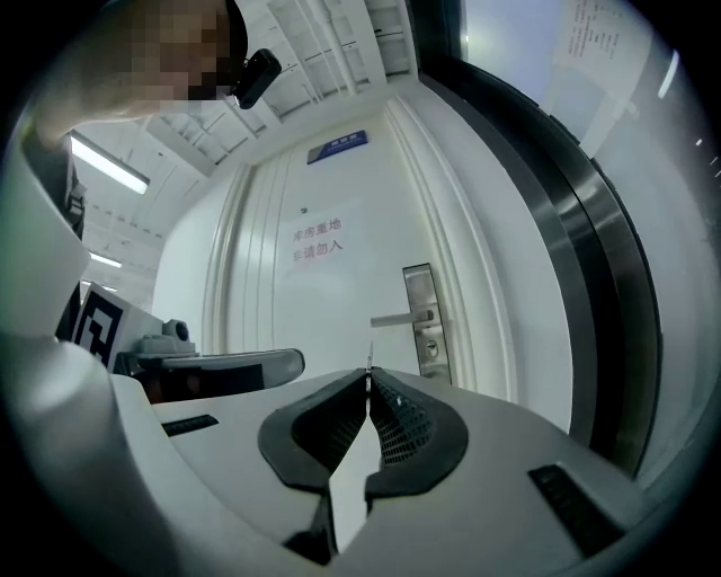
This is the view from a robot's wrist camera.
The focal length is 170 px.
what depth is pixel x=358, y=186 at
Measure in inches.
Approximately 18 in

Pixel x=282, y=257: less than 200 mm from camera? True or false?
False

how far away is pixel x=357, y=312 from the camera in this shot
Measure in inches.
Approximately 16 in

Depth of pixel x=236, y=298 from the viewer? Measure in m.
Approximately 0.52 m

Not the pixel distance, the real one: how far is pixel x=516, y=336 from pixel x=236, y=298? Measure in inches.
Approximately 31 in

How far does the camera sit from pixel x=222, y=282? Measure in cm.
Approximately 53 cm

